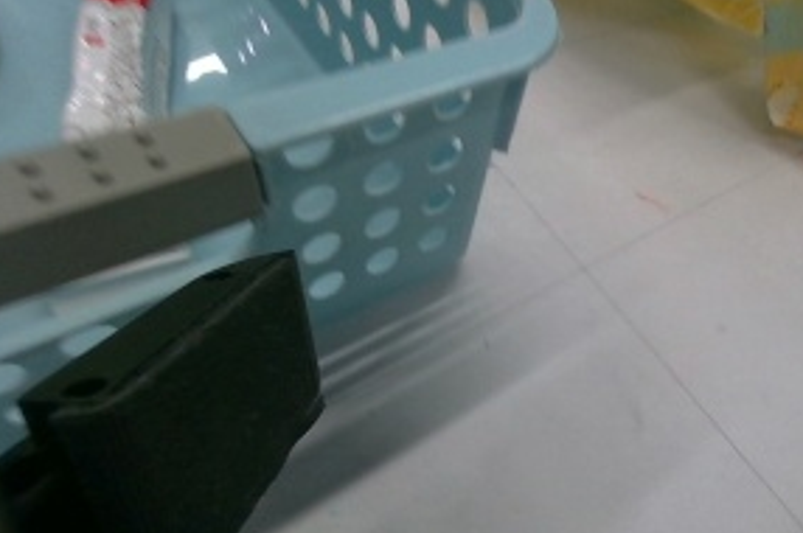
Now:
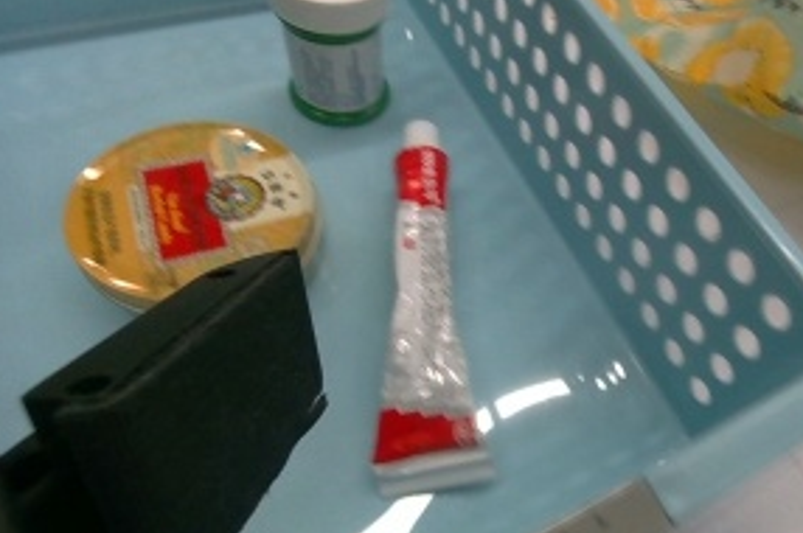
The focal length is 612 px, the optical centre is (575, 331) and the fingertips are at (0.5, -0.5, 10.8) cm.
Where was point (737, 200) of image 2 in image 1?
out of view
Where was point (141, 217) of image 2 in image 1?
out of view
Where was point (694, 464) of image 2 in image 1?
[294, 97]
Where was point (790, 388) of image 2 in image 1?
[446, 44]
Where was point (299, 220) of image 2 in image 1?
out of view
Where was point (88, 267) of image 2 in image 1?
out of view
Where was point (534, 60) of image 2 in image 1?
out of view
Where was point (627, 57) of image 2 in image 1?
out of view
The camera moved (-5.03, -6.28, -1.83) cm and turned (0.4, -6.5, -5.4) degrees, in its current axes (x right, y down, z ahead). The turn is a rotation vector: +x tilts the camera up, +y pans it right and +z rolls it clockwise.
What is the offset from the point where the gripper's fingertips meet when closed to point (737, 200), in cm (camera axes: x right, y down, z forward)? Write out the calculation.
Same point in image 1: out of view, so can't triangulate
Depth by eye ≈ 15.1 cm
Right of the camera = (x − centre x) × depth / focal length = (737 − 575) × 15.1 / 612 = 4.0 cm
Down from the camera = (y − centre y) × depth / focal length = (200 − 331) × 15.1 / 612 = -3.2 cm
From the fingertips = (right, down, depth) − fingertips = (4.0, -3.2, 15.1) − (0.5, -0.5, 10.8) = (3.5, -2.7, 4.3) cm
If I closed now, would that point be between the fingertips? no
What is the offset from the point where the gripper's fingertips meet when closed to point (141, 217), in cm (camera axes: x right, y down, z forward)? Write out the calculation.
Same point in image 1: out of view, so can't triangulate
Depth by eye ≈ 18.3 cm
Right of the camera ≈ -13.1 cm
Down from the camera ≈ -3.5 cm
From the fingertips = (right, down, depth) − fingertips = (-13.1, -3.5, 18.3) − (0.5, -0.5, 10.8) = (-13.6, -3.0, 7.5) cm
If I closed now, would that point be between the fingertips? no
